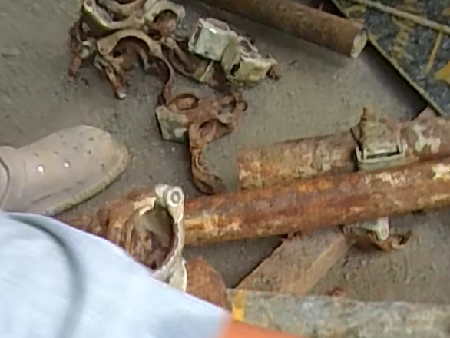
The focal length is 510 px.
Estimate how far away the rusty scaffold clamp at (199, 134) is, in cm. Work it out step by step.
Edges: (207, 97), (207, 194)
Actual size ≈ 13.0 cm
Size in the image = 194 − 97 = 97 px
Depth = focal length × actual size ÷ size in the image = 510 × 13.0 ÷ 97 = 68.4 cm
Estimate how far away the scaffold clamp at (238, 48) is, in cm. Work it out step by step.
Edges: (198, 18), (277, 78)
Actual size ≈ 14.6 cm
Size in the image = √((277 − 198)² + (78 − 18)²) = 99 px
Depth = focal length × actual size ÷ size in the image = 510 × 14.6 ÷ 99 = 75.2 cm
